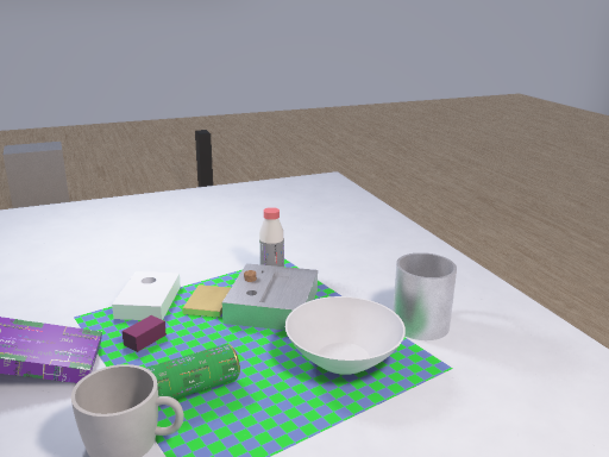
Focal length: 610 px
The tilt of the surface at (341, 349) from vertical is 90°.
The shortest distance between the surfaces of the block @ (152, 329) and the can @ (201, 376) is 0.102 meters.
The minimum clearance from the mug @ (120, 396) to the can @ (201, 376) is 0.008 meters.
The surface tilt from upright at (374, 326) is 41°.
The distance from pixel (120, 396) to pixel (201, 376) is 0.107 meters.
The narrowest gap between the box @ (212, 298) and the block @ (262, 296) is 0.011 meters.
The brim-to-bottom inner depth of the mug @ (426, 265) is 0.108 meters.
